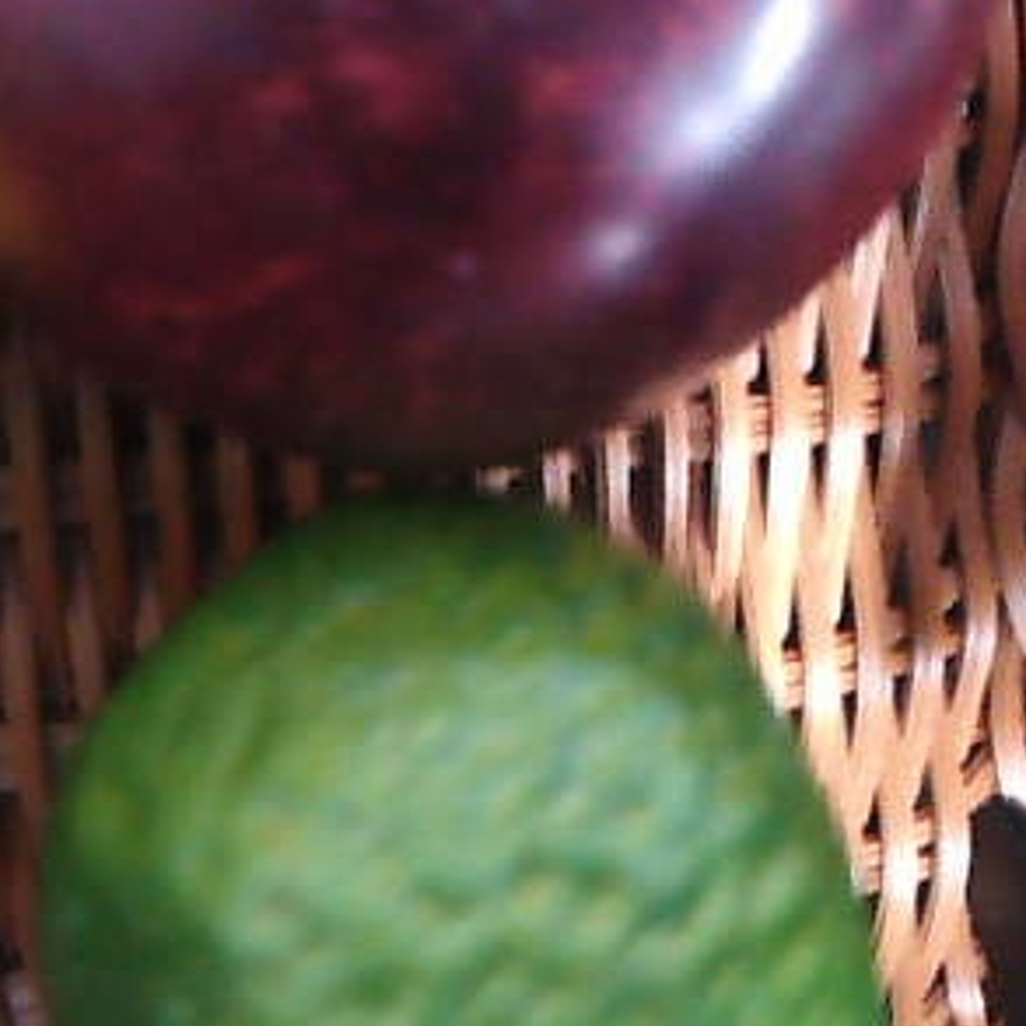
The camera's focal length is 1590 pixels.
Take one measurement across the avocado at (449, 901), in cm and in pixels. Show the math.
Physical size ≈ 5.2 cm
Opposite edges: (47, 901), (856, 901)
Size in the image = 856 − 47 = 809 px
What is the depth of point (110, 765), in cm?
10.0
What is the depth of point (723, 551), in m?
0.14
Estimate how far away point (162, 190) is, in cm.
7.5
